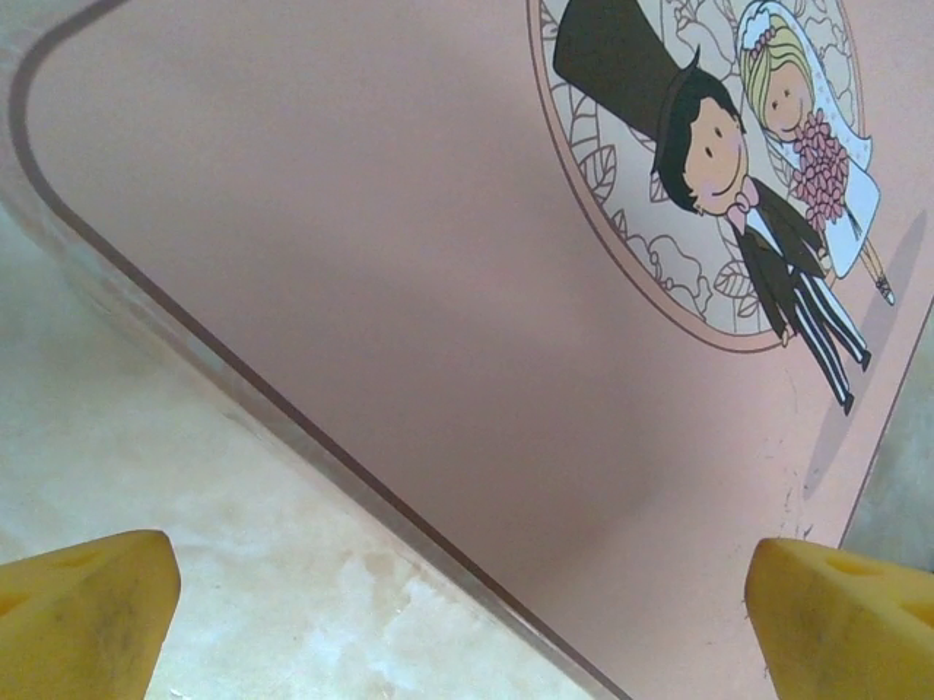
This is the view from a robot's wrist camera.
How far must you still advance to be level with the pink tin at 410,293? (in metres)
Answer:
0.010
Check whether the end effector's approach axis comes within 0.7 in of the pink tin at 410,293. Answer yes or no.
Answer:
No
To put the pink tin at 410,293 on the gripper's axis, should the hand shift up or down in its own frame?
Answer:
up
